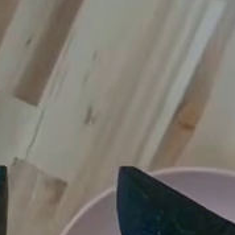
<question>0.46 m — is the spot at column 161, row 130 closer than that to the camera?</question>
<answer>Yes.</answer>
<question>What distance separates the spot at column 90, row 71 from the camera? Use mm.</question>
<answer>It's 302 mm away.</answer>
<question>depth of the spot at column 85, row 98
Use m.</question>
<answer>It's about 0.302 m away.</answer>
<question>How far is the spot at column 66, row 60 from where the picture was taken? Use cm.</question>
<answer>Its depth is about 30.3 cm.</answer>
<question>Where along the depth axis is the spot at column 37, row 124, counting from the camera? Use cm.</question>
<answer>The camera is 30.6 cm from the spot at column 37, row 124.</answer>
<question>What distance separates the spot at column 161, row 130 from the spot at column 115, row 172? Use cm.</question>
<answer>Straight line: 4.2 cm.</answer>
